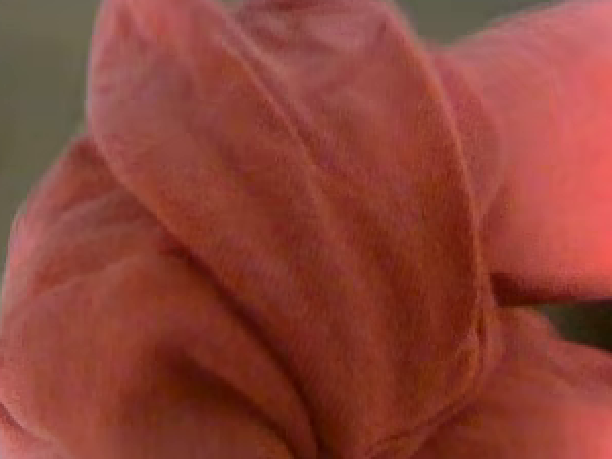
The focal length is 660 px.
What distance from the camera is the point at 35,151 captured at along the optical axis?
43.3 cm

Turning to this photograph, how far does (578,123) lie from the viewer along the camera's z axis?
197 mm

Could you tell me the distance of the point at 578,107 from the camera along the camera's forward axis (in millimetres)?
198

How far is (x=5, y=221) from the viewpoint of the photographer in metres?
0.426

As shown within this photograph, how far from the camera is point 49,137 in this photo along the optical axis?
432 mm

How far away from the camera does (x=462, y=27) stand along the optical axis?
0.357 meters
